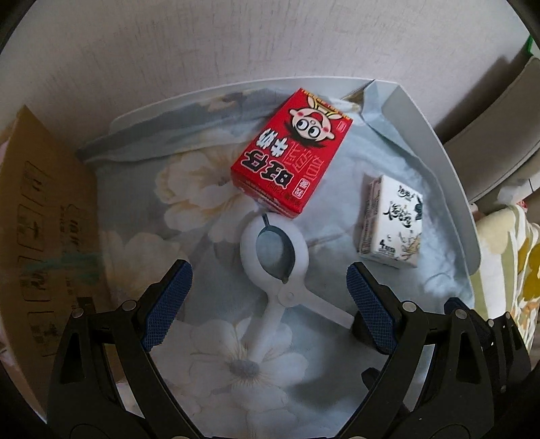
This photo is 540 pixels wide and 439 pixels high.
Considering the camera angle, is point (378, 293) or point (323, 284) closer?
point (378, 293)

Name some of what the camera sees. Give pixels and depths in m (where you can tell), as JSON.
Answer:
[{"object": "red carton", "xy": [292, 152]}, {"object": "white plastic clamp", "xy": [275, 270], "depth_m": 0.136}, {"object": "white carton", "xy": [393, 223], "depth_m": 0.134}, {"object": "floral cloth", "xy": [203, 189], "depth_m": 0.151}, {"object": "brown cardboard box", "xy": [44, 216]}]

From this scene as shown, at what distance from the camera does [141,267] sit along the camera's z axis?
0.427 feet

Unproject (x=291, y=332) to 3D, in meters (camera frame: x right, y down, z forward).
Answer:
(0.015, 0.080, 0.126)

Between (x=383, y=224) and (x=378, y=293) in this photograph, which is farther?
(x=383, y=224)

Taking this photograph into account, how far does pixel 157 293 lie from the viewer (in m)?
0.08

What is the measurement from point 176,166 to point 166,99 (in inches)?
2.34

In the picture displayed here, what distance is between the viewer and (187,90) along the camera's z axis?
5.61 inches

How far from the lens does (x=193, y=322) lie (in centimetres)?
12.3

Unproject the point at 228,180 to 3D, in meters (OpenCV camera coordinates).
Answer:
(-0.031, -0.027, 0.154)

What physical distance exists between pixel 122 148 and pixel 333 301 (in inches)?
8.48

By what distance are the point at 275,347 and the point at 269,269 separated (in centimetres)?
5.6

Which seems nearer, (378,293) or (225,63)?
(378,293)

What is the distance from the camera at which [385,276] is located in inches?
5.64

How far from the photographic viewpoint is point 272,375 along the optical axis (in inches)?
4.51

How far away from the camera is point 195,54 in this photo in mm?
115

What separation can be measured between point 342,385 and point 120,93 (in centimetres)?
28.6

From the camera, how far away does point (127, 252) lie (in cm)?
13.2
